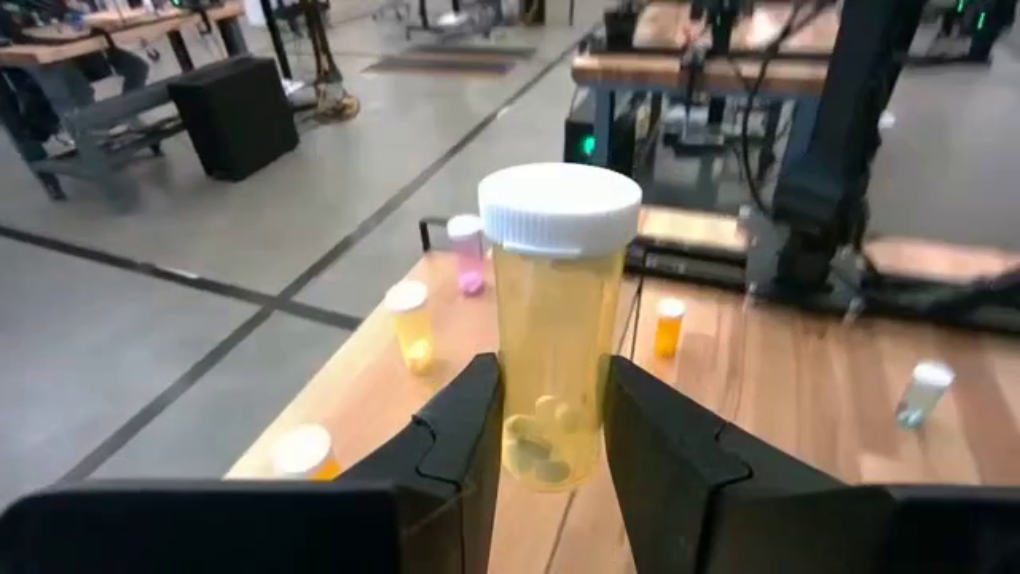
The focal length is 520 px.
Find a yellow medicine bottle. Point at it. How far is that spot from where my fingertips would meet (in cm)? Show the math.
Where the fingertips would meet: pixel (561, 381), depth: about 11.0 cm
Yellow medicine bottle: pixel (561, 208), depth: about 8.0 cm
Forward = object depth - fingertip depth = 8.0 - 11.0 = -3.0 cm
Right of the fingertips: about -0.3 cm
Down from the fingertips: about -3.2 cm
Straight-line distance = sqrt(forward^2 + right^2 + down^2) = sqrt((-3.0)^2 + (-0.3)^2 + (-3.2)^2) = 4.4 cm
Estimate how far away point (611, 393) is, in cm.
9.6
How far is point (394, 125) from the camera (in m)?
3.508
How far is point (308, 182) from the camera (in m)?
2.888
